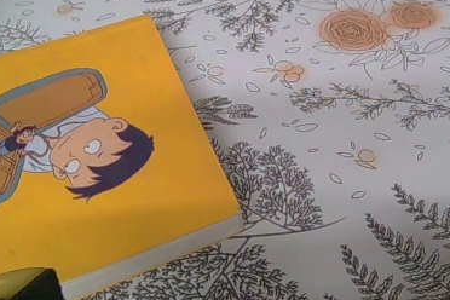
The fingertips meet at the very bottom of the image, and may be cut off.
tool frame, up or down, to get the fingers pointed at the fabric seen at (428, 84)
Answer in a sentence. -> For pointing at the fabric seen at (428, 84), the required vertical shift in the gripper's frame is down.
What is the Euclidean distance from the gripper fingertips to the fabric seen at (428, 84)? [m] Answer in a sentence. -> The distance separating the fabric seen at (428, 84) from the fingertips is 0.179m.
